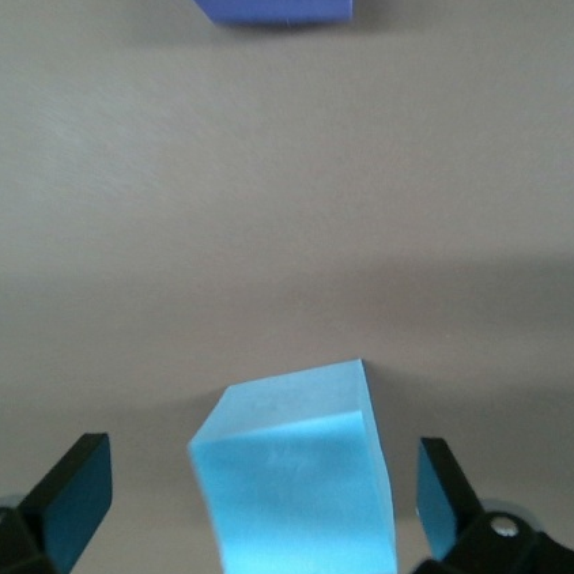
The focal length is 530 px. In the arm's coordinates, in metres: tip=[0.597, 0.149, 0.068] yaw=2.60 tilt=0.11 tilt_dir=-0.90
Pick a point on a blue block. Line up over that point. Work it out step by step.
Blue block: at (297, 480)
Where the gripper would land: (271, 443)
Gap right in the image: about 0.009 m
Gap up in the image: about -0.012 m
Image right, in the arm's axes = (cos(yaw), sin(yaw)) = (cos(2.60), sin(2.60)) = (-0.857, 0.516)
Image up, in the arm's axes = (-sin(yaw), cos(yaw)) = (-0.516, -0.857)
Move = gap right * image right + gap up * image up = 0.009 * (-0.857, 0.516) + (-0.012) * (-0.516, -0.857) = (-0.002, 0.015) m
Goal = tip + move = (0.597, 0.149) + (-0.002, 0.015) = (0.595, 0.164) m
Length of the move = sqrt((-0.002)^2 + 0.015^2) = 0.015 m
Lined up to begin with (within 0.02 m)? 0.015 < 0.02, so yes
